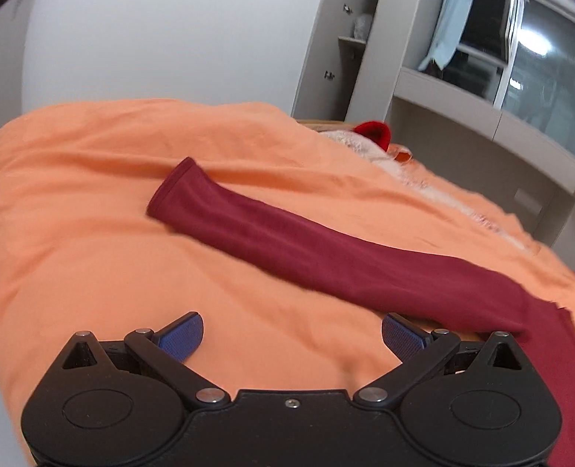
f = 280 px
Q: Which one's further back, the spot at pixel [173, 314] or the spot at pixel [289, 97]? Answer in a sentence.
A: The spot at pixel [289, 97] is further.
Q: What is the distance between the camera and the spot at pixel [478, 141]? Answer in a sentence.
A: I'd estimate 62.2 in.
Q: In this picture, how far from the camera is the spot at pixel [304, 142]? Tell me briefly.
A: Around 17.3 in.
